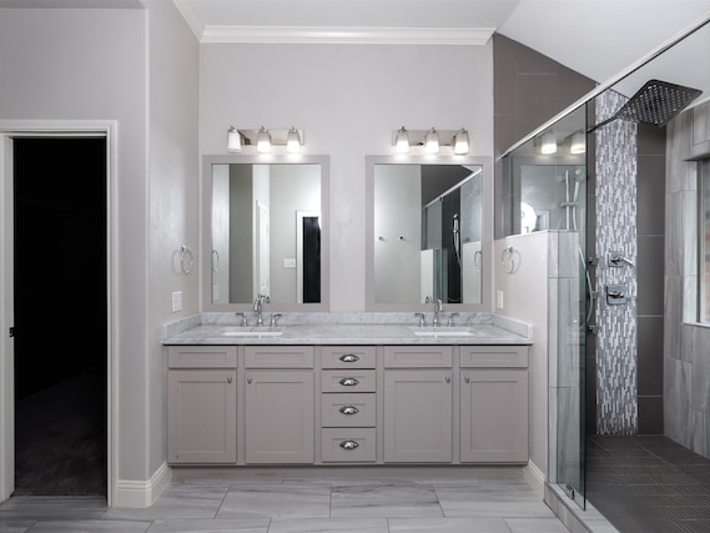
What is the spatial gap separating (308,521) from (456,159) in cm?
247

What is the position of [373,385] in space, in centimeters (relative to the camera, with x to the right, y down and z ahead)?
(11, 70, 299)

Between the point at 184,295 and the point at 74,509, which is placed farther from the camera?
the point at 184,295

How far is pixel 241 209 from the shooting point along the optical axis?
11.7 ft

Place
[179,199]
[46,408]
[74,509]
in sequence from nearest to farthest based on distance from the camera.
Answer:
1. [74,509]
2. [179,199]
3. [46,408]

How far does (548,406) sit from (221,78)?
296 centimetres

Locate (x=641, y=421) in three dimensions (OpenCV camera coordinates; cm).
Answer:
(195, 105, 348)

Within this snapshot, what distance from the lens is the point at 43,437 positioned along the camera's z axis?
3552 mm

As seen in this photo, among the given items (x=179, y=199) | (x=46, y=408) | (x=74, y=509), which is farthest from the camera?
(x=46, y=408)

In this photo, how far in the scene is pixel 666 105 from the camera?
2.98 meters

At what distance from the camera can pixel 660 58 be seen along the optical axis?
2408 millimetres

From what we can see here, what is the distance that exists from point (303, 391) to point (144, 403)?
871 mm

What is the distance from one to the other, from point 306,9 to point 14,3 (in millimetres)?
1595

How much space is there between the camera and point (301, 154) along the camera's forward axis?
355 cm

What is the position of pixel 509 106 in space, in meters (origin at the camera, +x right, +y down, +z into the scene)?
(1.08, -1.11, 3.56)

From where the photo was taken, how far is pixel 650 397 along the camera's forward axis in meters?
3.47

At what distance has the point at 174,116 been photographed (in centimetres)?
301

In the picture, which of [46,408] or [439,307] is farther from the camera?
[46,408]

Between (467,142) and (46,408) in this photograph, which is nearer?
(467,142)

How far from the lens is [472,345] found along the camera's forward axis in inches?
118

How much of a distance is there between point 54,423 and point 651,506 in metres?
3.96

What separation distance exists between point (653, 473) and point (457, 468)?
1096mm

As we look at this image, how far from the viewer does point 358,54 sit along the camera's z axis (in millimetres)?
3560
